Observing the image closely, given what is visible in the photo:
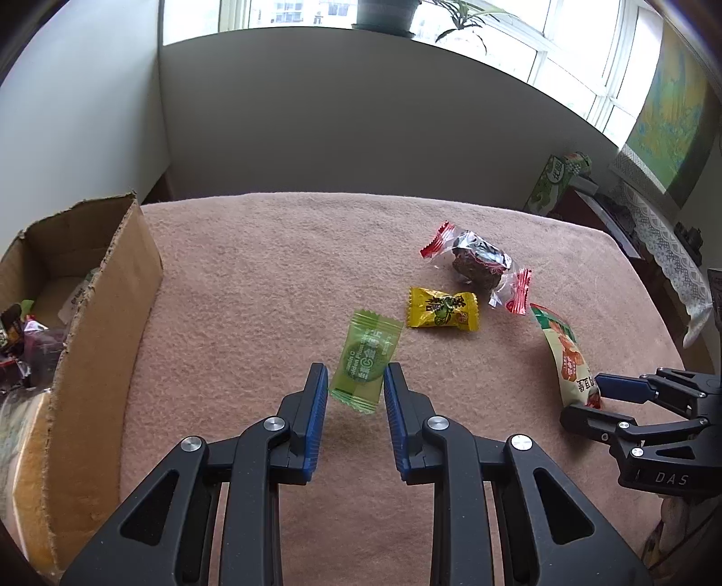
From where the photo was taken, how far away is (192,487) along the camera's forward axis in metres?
0.048

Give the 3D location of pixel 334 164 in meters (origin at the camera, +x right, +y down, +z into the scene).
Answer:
(-0.053, -0.339, 0.637)

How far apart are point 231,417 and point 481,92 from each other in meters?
0.798

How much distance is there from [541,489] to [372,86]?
689 mm

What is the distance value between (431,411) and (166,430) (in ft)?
0.416

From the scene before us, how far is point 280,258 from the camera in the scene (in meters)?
0.188

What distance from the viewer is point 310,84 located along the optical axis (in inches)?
18.30

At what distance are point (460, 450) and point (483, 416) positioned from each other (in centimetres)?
8.9

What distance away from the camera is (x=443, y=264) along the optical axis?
0.201 metres

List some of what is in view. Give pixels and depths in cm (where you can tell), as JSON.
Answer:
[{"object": "yellow candy", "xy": [442, 310], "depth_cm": 17.0}, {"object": "clear red-ended wrapped dark cake", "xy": [479, 264]}, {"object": "open cardboard box", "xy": [97, 316]}, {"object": "lace-covered shelf", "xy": [664, 244]}, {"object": "pouch", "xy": [566, 356], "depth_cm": 13.4}, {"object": "green carton", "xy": [553, 183], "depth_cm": 67.9}]

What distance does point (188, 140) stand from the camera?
1.623ft

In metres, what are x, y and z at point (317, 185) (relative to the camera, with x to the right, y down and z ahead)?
(-0.099, -0.298, 0.678)

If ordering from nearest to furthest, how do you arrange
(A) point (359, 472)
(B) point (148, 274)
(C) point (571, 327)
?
(A) point (359, 472) → (B) point (148, 274) → (C) point (571, 327)

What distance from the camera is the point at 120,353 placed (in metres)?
0.105

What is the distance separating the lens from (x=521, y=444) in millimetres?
63

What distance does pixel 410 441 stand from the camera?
0.072m

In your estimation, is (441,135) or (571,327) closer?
(571,327)

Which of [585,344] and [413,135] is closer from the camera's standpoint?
[585,344]
